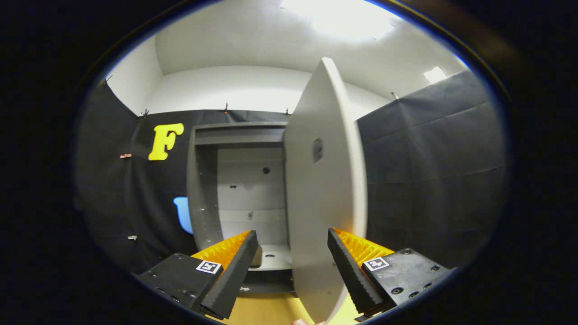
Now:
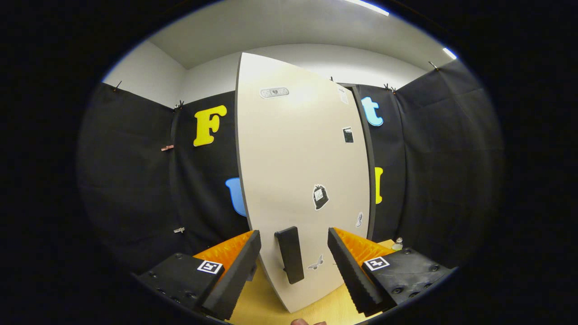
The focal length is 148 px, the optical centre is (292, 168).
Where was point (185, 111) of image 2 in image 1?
[148, 122]
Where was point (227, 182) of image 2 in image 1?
[175, 200]
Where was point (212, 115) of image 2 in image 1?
[169, 131]
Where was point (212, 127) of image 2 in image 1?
[167, 143]
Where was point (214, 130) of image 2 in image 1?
[169, 147]
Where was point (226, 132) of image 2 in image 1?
[178, 152]
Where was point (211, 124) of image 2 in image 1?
[167, 141]
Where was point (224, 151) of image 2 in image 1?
[175, 169]
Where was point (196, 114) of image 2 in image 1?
[155, 128]
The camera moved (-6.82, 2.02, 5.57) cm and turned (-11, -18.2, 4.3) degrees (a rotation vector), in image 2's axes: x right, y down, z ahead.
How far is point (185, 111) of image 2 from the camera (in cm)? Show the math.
Same point in image 1: (148, 122)
Lens distortion: too large to triangulate
Depth: about 96.4 cm
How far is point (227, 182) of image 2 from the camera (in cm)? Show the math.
Same point in image 1: (175, 200)
Lens distortion: too large to triangulate
Depth: about 93.3 cm
